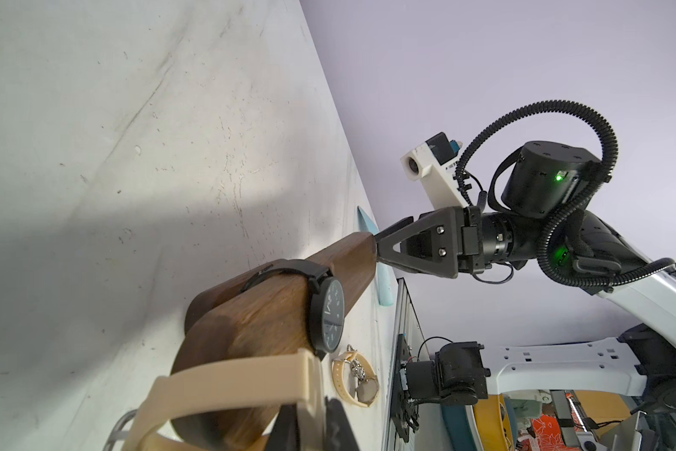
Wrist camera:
Distance from the end of the fingers to the tan-strapped watch near column 351, row 359, please. about 266 millimetres
Want to know: the beige watch near column 219, row 391 or the black watch near column 325, row 311, nearer the gripper tips? the beige watch
